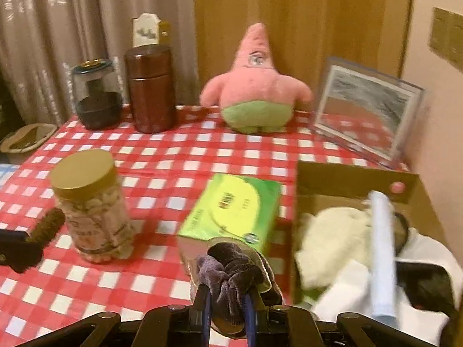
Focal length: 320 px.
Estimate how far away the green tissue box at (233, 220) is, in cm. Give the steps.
Physical span ~ 10.5 cm
Edge pixels: (187, 216), (274, 225)
Span in the image = sqrt((274 - 187)**2 + (225 - 216)**2) = 87 px
Distance = focal length * physical span / span in the image = 320 * 10.5 / 87 = 38.6 cm
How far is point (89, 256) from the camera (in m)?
0.434
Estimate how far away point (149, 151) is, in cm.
66.0
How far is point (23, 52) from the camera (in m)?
1.598
